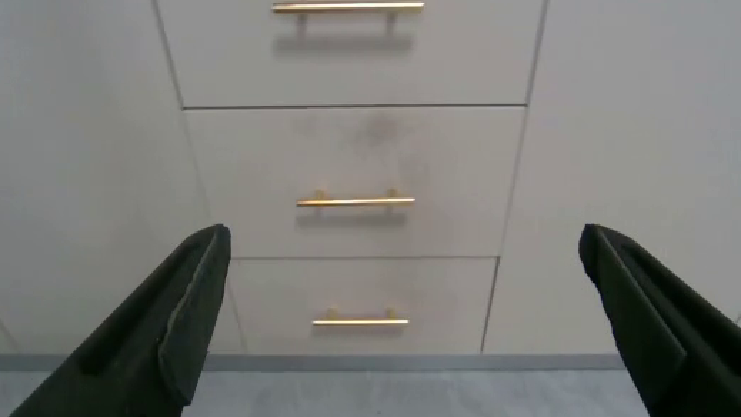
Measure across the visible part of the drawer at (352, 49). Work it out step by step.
True size ≈ 38.5 cm
Edges: (170, 49), (533, 49)
Size in the image = 533 - 170 = 363 px
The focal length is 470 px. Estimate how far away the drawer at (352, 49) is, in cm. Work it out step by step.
Depth = focal length · true size / size in the image = 470 · 38.5 / 363 = 49.8 cm
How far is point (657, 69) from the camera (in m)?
0.50
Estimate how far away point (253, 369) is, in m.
0.89
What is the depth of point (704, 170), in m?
0.57
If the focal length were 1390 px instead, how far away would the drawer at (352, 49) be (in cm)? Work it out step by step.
Depth = focal length · true size / size in the image = 1390 · 38.5 / 363 = 147.4 cm
